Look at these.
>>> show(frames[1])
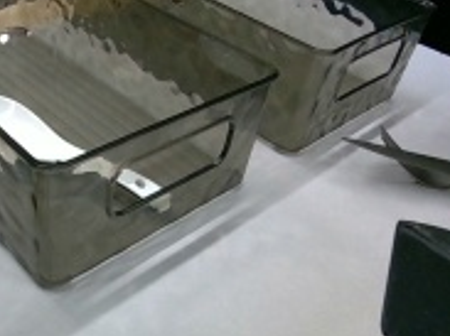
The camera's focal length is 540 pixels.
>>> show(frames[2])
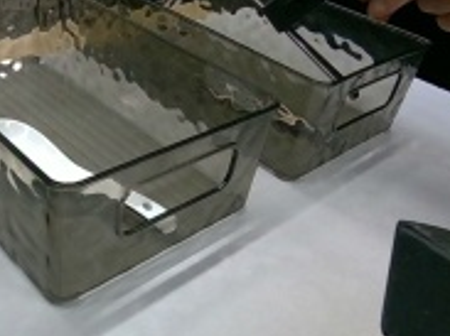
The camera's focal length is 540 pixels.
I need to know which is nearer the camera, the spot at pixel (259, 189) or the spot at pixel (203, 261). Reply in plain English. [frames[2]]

The spot at pixel (203, 261) is the nearer one.

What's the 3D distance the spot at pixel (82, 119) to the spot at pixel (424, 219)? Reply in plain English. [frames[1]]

Estimated: 229 mm.

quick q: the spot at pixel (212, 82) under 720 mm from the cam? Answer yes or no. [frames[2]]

yes

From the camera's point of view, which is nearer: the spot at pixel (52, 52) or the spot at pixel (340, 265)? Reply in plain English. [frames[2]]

It's the spot at pixel (340, 265).

